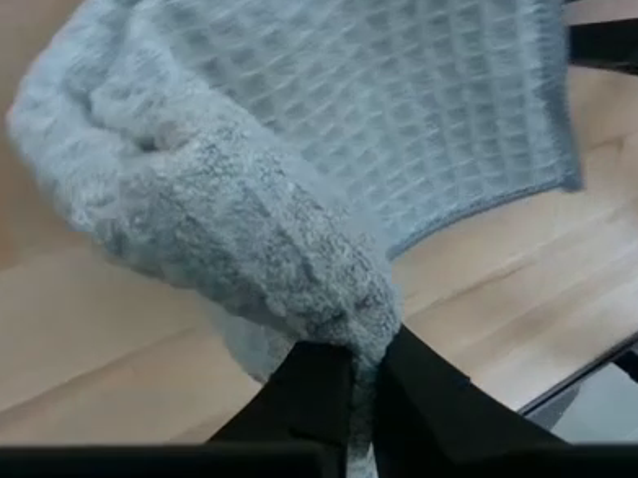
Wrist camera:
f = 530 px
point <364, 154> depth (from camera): 14 centimeters
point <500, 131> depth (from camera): 15 centimeters
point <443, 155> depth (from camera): 15 centimeters
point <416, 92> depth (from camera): 14 centimeters
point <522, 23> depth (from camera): 14 centimeters
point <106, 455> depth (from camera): 4 centimeters
